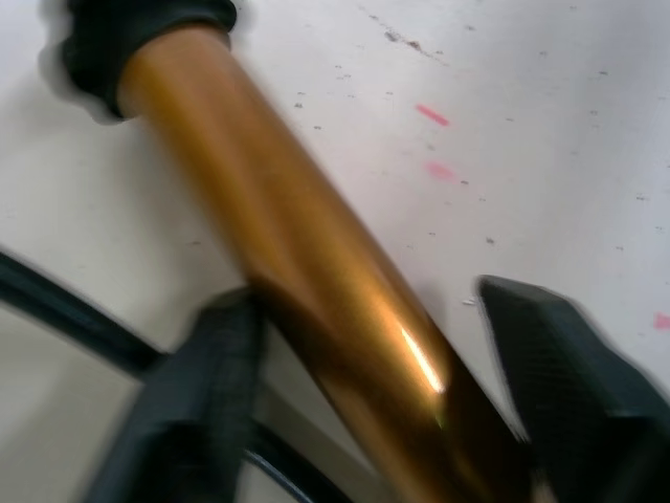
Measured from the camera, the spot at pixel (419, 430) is 0.070 meters away.
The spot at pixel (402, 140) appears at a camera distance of 0.125 meters.
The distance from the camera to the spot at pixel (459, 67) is 0.137 meters.
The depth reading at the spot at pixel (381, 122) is 0.126 meters.
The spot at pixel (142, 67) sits 0.086 meters from the camera.
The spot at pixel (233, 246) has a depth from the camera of 0.084 meters.
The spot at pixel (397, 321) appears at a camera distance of 0.076 meters.
